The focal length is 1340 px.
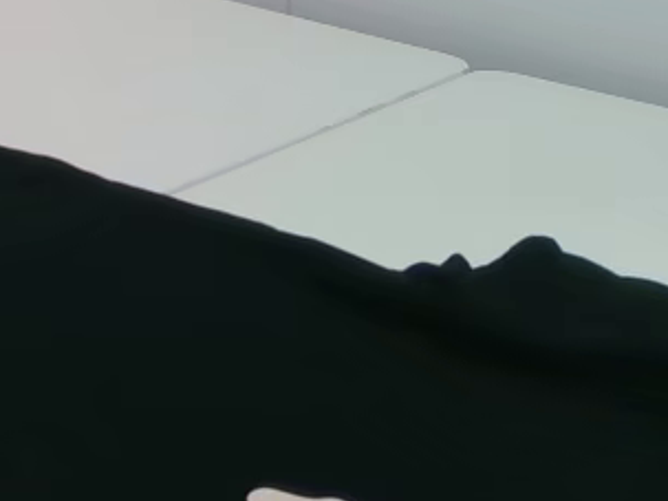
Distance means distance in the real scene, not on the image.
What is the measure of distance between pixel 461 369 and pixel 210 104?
32.6cm

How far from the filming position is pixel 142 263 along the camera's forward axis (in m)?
0.529

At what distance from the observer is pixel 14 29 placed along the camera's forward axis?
834 millimetres

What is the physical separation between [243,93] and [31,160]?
0.182 meters

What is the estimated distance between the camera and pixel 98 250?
1.761 ft

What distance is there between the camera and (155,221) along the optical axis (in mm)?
565

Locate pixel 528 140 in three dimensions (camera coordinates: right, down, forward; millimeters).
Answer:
(108, -62, 745)

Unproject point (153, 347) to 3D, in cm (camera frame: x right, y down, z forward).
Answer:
(-6.2, 3.4, 46.9)

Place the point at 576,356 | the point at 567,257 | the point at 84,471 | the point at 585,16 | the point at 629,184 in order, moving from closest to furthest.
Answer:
the point at 84,471 → the point at 576,356 → the point at 567,257 → the point at 629,184 → the point at 585,16

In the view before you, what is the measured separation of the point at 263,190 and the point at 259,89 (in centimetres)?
15.7

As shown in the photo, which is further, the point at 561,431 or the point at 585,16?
the point at 585,16

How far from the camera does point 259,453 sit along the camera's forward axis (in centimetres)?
41.3

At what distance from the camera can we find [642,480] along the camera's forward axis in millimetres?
408

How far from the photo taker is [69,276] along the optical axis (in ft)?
1.682

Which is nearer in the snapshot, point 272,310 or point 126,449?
point 126,449

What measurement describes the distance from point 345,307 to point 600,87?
425 millimetres

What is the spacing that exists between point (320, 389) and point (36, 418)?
0.297 ft

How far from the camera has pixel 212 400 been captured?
0.440 meters

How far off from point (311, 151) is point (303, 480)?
0.316m

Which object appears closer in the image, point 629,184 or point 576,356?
point 576,356

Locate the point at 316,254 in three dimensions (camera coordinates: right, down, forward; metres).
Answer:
(-0.007, 0.002, 0.537)

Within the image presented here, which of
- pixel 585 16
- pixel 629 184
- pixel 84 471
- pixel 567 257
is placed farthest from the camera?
pixel 585 16

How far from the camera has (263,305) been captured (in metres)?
0.502
